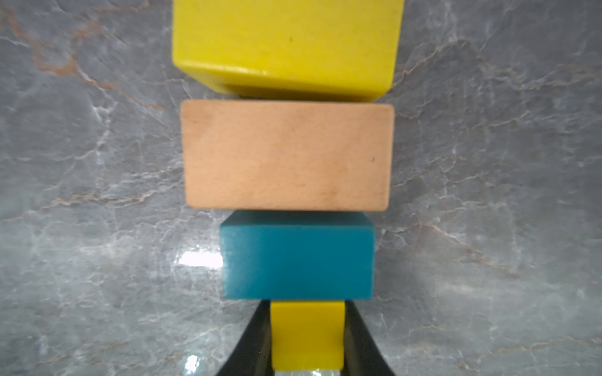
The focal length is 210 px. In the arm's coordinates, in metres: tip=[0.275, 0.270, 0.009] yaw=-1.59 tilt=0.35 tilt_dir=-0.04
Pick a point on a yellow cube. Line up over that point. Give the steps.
Yellow cube: pixel (308, 324)
Going straight down, the gripper lands at: (305, 303)
Offset right in the picture ≈ 0.001 m
Offset up in the picture ≈ 0.008 m (measured parallel to the ground, though from here the point appears below the landing spot)
Picture right, in the arm's axes = (cos(yaw), sin(yaw)) = (cos(-1.59), sin(-1.59)) = (-0.019, -1.000)
Picture up, in the arm's axes = (-sin(yaw), cos(yaw)) = (1.000, -0.019)
Move = offset right × picture right + offset up × picture up = 0.001 × (-0.019, -1.000) + 0.008 × (1.000, -0.019) = (0.008, -0.001) m
New position = tip + move = (0.275, 0.270) + (0.008, -0.001) = (0.283, 0.269) m
Length of the move = √(0.008² + (-0.001)²) = 0.008 m
Lined up before the move (within 0.02 m)? 0.008 < 0.02, so yes
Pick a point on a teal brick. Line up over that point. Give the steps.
Teal brick: pixel (293, 255)
Going straight down, the gripper lands at: (305, 303)
Offset right in the picture ≈ -0.005 m
Offset up in the picture ≈ 0.033 m
Picture right, in the arm's axes = (cos(yaw), sin(yaw)) = (cos(-1.59), sin(-1.59)) = (-0.019, -1.000)
Picture up, in the arm's axes = (-sin(yaw), cos(yaw)) = (1.000, -0.019)
Move = offset right × picture right + offset up × picture up = -0.005 × (-0.019, -1.000) + 0.033 × (1.000, -0.019) = (0.033, 0.004) m
New position = tip + move = (0.275, 0.270) + (0.033, 0.004) = (0.308, 0.274) m
Length of the move = √(0.033² + 0.004²) = 0.033 m
Lined up before the move (within 0.02 m)? 0.033 ≥ 0.02, so no
